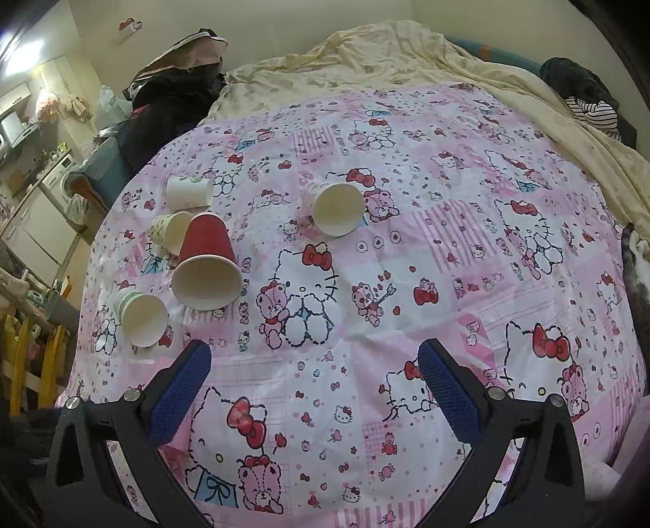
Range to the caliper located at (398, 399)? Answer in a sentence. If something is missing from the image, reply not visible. not visible
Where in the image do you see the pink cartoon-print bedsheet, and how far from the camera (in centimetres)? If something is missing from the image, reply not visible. (406, 284), 26.1 centimeters
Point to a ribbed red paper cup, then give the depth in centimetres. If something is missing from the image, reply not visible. (205, 260), 24.9 centimeters
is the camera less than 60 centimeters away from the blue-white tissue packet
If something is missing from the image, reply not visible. not visible
